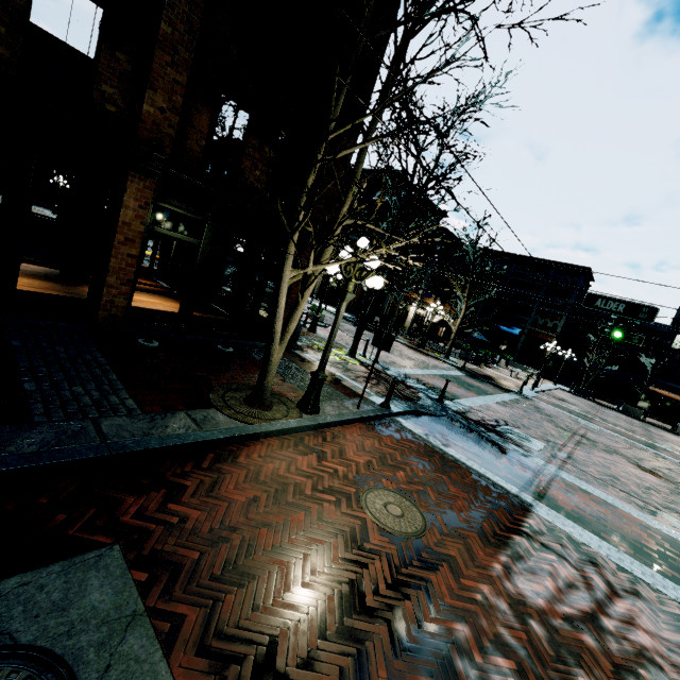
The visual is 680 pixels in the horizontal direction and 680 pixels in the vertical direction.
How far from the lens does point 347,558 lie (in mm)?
3863

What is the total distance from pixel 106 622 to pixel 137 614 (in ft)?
0.65

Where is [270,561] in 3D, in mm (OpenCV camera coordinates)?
(-713, 2270, 3484)

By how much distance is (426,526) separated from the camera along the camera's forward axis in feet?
16.1

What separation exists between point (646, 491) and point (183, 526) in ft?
41.8

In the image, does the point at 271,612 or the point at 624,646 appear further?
the point at 624,646

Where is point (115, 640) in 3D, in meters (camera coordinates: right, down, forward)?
(-1.60, 2.14, 2.43)

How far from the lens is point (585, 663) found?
3555 mm

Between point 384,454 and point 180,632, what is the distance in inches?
181

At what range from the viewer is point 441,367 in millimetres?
20656

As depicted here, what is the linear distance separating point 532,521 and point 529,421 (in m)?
9.10

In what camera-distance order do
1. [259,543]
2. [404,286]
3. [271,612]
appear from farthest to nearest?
[404,286]
[259,543]
[271,612]

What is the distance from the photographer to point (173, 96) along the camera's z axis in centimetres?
707

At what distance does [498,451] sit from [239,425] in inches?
278

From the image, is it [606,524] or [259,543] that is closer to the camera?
[259,543]

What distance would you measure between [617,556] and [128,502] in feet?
25.1

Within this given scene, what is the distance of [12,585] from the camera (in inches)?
99.9

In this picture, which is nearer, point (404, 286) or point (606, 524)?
point (606, 524)

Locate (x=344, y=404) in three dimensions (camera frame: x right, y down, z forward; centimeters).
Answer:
(12, 157, 830)

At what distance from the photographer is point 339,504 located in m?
4.75

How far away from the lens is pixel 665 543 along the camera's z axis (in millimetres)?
6980

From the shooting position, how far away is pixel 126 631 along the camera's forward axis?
2498 millimetres

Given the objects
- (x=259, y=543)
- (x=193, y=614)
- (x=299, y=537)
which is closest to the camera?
(x=193, y=614)
